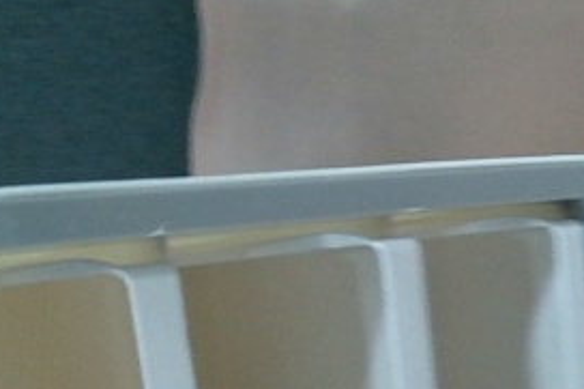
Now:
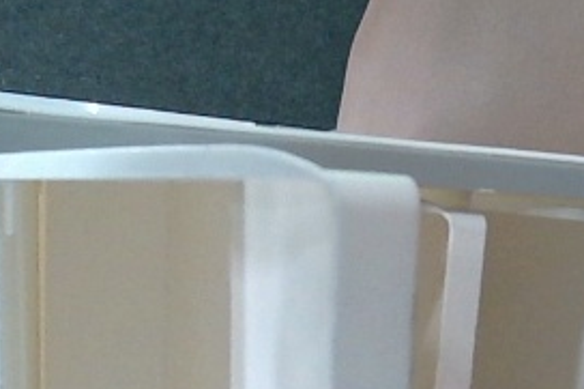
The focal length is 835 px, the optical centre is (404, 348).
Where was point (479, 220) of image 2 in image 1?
[410, 243]
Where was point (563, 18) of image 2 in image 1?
[420, 43]
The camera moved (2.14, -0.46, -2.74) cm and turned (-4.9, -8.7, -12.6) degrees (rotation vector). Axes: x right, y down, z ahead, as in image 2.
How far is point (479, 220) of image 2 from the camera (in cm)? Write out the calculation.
In image 1: (410, 243)
Lens distortion: small
Without the rotation = (410, 243) rotated by (4.9, 8.7, 12.6) degrees = (570, 186)
Shift in x = 570 - 479 = 91 px
Pixels from centre = 570 - 404 = 166 px
Depth = (focal length * move right - pixels from centre * move ahead) / shift = (835 * 2.14 - 166 * (-2.74)) / 91 = (1786.9 - (-454.84)) / 91 = 2241.74 / 91 = 24.6 cm
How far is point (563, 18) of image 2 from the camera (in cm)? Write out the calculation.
In image 1: (420, 43)
Lens distortion: small
Without the rotation = (420, 43) rotated by (4.9, 8.7, 12.6) degrees = (629, -22)
Shift in x = 629 - 563 = 66 px
Pixels from centre = 629 - 404 = 225 px
Depth = (focal length * move right - pixels from centre * move ahead) / shift = (835 * 2.14 - 225 * (-2.74)) / 66 = (1786.9 - (-616.5)) / 66 = 2403.4 / 66 = 36.4 cm
